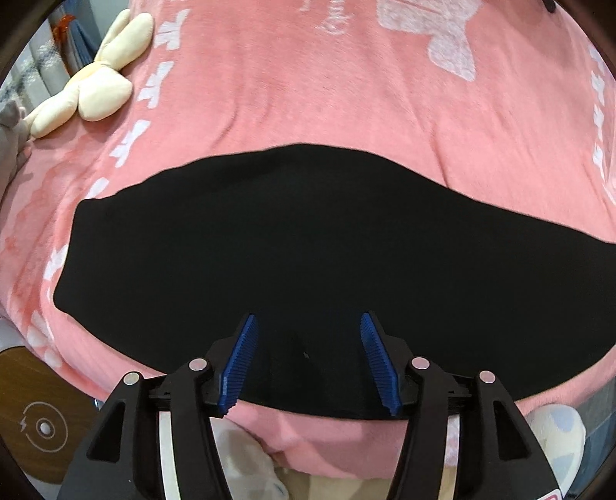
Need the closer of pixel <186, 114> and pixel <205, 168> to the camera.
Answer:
Pixel <205, 168> is closer.
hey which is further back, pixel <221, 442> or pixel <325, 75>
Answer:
Pixel <325, 75> is further.
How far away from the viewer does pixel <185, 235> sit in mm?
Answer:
Around 181 mm.
